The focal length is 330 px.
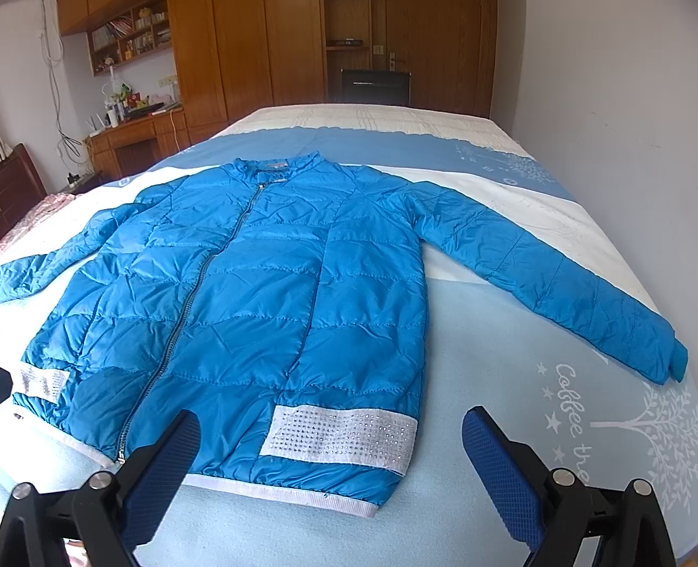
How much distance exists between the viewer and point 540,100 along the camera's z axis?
140.7cm

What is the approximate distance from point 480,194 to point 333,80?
193.5 centimetres

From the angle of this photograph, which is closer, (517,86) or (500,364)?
(500,364)

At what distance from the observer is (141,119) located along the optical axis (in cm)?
192.2

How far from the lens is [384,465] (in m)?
0.171

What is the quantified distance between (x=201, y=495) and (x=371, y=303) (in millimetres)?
201

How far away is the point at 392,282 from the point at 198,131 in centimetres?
236.6

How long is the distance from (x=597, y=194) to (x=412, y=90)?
1.823 m

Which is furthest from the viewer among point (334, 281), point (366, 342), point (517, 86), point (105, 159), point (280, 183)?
point (105, 159)

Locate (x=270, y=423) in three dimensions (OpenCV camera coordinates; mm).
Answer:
(-50, 89, 189)

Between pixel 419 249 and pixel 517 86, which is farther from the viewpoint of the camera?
pixel 517 86

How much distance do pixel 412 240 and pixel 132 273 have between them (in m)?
0.315

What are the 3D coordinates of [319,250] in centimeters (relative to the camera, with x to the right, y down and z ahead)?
(-3.0, -3.4, 32.9)

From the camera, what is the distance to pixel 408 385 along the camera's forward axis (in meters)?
0.215

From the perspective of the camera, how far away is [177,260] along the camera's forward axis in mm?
319

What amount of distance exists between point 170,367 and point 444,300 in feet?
0.812

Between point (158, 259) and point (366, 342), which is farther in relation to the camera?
point (158, 259)

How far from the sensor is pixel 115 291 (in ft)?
0.914

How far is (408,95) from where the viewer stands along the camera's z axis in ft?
5.612

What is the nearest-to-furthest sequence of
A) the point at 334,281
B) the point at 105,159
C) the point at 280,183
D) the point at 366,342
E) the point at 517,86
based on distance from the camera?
the point at 366,342, the point at 334,281, the point at 280,183, the point at 517,86, the point at 105,159

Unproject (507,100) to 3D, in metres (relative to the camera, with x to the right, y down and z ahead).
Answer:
(1.184, -1.391, 1.934)

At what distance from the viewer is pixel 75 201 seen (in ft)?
1.933

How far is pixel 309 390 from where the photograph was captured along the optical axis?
20.8 centimetres
